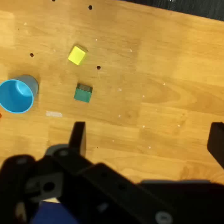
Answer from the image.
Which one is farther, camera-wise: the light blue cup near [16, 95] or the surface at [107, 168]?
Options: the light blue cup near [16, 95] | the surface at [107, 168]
the light blue cup near [16, 95]
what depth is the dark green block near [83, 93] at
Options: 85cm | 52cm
52cm
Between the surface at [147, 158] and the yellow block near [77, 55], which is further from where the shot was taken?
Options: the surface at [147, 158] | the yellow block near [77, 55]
the surface at [147, 158]
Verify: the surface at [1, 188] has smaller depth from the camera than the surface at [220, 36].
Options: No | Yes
Yes
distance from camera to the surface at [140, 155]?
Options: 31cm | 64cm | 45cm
64cm
